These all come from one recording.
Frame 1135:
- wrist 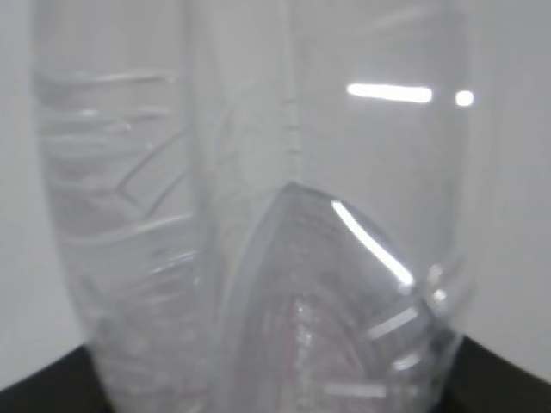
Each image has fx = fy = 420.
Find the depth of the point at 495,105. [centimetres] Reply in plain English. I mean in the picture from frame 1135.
The distance from the camera to the point at 495,105 is 30.9 cm.
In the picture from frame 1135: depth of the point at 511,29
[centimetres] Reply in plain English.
The range from the camera to the point at 511,29 is 30.8 cm.
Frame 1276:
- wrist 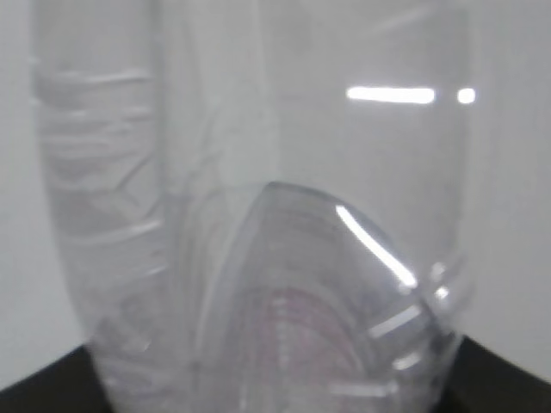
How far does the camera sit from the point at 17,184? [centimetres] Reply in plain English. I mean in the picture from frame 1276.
The photo places the point at 17,184 at a depth of 33.1 cm.
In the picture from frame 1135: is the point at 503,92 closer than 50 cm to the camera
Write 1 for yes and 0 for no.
1
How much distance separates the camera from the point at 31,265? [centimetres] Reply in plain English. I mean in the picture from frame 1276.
Seen from the camera, the point at 31,265 lies at a depth of 34.8 cm.
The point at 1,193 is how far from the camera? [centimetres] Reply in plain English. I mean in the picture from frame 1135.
The distance between the lens and the point at 1,193 is 30.3 cm.
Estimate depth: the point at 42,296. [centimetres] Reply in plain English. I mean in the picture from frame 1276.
The distance between the camera and the point at 42,296 comes out to 36.3 cm.
